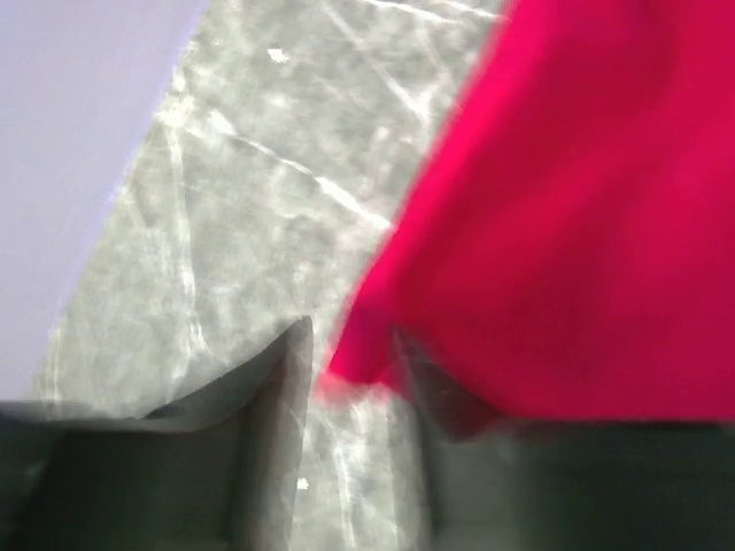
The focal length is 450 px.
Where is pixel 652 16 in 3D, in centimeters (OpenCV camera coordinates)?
(10.2, -9.3, 15.7)

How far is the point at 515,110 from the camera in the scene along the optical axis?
172mm

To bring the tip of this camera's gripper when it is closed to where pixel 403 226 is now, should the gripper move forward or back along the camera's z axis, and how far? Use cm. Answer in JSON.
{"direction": "forward", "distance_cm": 5.3}

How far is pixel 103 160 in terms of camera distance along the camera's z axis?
1.137 feet

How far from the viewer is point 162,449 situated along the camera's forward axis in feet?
0.201

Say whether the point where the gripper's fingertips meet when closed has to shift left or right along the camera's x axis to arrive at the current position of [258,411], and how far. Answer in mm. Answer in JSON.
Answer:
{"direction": "left", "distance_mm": 21}

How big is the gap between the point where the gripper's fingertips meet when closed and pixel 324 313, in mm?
101

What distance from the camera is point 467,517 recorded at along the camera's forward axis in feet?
0.221

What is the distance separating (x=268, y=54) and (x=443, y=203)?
16.9 centimetres

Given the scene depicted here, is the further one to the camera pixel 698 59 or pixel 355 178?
pixel 355 178

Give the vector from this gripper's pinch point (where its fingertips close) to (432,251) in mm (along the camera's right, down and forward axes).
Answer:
(34, -29, 41)

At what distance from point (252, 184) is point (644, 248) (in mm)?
217

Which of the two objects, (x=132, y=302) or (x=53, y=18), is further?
(x=132, y=302)

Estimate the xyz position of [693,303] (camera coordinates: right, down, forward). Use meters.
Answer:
(0.108, 0.008, 0.147)

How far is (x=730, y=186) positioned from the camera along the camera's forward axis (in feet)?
0.464

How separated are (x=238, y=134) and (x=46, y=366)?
315mm

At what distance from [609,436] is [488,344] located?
0.495 feet

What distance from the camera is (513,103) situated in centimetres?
17.2

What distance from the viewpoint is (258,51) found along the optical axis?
0.927 feet

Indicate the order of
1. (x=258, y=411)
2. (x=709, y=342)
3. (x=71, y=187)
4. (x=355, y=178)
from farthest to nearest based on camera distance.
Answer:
(x=71, y=187) > (x=355, y=178) > (x=709, y=342) > (x=258, y=411)

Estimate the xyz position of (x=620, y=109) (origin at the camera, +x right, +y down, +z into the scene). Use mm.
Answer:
(90, -59, 156)

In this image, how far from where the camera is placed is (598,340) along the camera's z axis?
0.535 ft

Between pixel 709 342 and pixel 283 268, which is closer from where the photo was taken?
pixel 709 342

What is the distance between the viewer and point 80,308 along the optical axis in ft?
1.286

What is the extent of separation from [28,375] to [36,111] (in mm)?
279

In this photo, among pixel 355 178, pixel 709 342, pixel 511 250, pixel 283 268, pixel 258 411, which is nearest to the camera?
pixel 258 411

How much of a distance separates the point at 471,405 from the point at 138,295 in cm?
32.8
